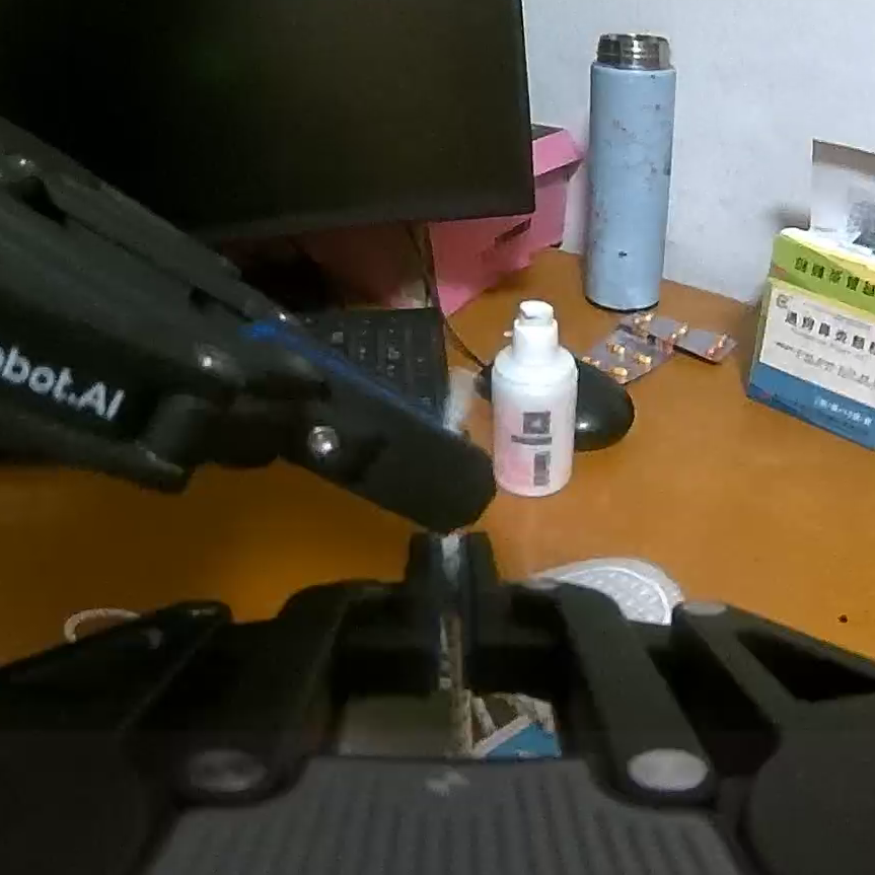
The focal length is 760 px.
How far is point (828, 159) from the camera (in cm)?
46.5
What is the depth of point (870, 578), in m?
0.349
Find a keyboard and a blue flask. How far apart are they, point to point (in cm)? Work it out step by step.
Keyboard: pixel (399, 345), depth ≈ 52.4 cm
Blue flask: pixel (631, 75), depth ≈ 50.5 cm
Offset in the image plane ≈ 25.5 cm
Depth offset = 52.4 - 50.5 = 1.9 cm
Straight-line distance = sqrt(offset in the image plane^2 + depth offset^2) = sqrt(25.5^2 + 1.9^2) = 25.6 cm
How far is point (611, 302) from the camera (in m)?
0.604
